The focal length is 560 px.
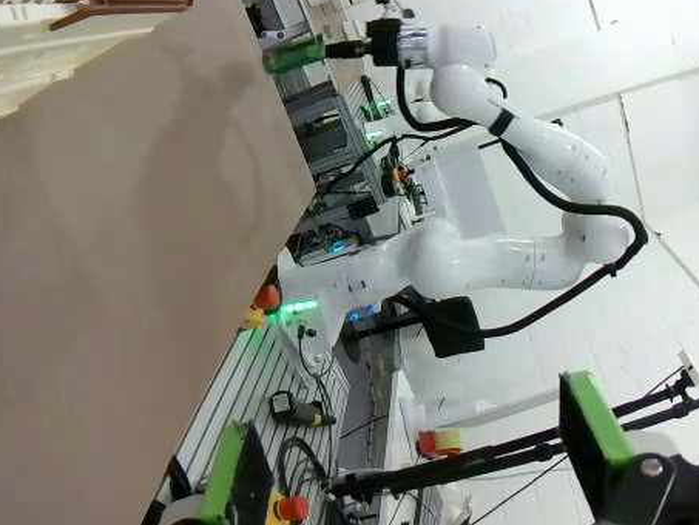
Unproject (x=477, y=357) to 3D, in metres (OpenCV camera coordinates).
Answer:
(0.980, 0.735, 4.167)

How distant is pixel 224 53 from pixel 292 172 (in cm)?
28.8

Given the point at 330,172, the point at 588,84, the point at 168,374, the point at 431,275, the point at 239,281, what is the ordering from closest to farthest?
the point at 168,374 → the point at 239,281 → the point at 431,275 → the point at 330,172 → the point at 588,84

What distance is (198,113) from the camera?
29.88 inches

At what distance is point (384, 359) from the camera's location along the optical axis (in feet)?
13.403

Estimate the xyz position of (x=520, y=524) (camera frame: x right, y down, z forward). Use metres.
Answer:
(0.919, 1.447, 2.737)

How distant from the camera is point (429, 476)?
962 mm

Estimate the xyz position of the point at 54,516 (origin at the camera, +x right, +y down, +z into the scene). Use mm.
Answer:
(-223, 187, 347)

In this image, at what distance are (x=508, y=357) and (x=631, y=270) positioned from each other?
4.363 ft

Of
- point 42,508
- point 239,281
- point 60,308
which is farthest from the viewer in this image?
point 239,281

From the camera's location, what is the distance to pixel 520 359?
393.3 cm

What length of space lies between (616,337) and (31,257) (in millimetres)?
3951

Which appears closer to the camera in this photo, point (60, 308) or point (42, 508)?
point (42, 508)

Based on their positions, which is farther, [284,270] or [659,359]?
[659,359]

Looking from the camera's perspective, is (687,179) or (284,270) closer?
(284,270)

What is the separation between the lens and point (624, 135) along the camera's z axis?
14.473 ft

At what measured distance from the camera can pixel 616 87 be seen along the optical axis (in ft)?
13.849

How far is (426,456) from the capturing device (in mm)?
1364

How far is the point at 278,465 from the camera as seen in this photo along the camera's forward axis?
92.5cm

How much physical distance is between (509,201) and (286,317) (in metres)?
4.070

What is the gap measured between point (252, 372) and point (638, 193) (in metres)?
4.714

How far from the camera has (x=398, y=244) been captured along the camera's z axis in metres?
1.097

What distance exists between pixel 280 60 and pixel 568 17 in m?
3.890
